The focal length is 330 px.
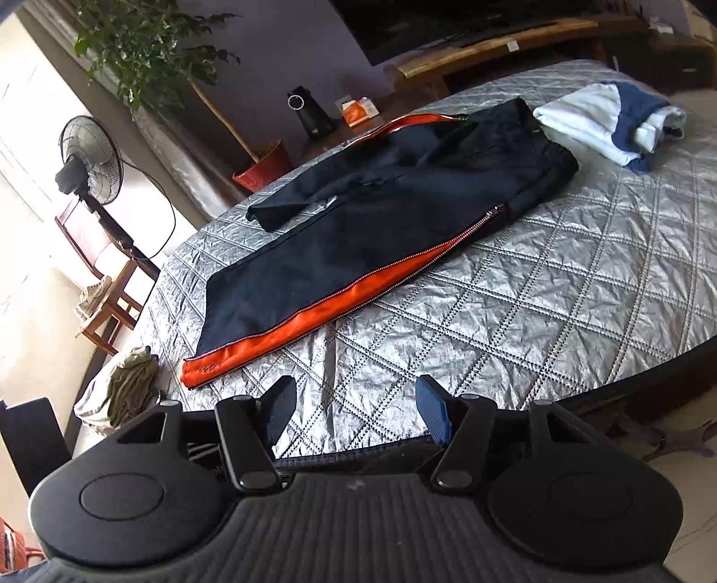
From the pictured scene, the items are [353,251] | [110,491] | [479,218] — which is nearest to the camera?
[110,491]

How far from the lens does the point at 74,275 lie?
5.760ft

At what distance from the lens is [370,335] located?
0.302m

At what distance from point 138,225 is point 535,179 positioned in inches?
60.63

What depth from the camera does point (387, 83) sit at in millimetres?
1261

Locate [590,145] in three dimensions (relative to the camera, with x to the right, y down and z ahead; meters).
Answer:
(0.277, -0.192, 0.293)

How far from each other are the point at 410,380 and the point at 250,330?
0.753ft

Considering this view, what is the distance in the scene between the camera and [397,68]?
1.005 m

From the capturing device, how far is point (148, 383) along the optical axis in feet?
1.556

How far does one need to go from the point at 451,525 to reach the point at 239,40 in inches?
66.24

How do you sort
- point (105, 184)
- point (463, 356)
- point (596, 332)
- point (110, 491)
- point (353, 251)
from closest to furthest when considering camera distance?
point (110, 491) → point (596, 332) → point (463, 356) → point (353, 251) → point (105, 184)

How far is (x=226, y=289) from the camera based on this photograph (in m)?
0.510

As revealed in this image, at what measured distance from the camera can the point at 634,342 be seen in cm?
17.1

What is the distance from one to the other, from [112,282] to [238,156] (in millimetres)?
866

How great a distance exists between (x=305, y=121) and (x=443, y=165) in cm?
102.5

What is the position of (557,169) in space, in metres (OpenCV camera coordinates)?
(0.203, -0.140, 0.277)

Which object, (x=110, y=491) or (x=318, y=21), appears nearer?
(x=110, y=491)

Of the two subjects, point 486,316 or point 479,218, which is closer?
point 486,316

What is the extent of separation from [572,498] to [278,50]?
5.404 ft

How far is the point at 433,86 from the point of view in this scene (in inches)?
36.26

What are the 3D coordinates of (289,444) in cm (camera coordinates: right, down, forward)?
(-5.9, 12.0, 27.1)

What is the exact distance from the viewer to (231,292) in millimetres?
495

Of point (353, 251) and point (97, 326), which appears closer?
point (353, 251)
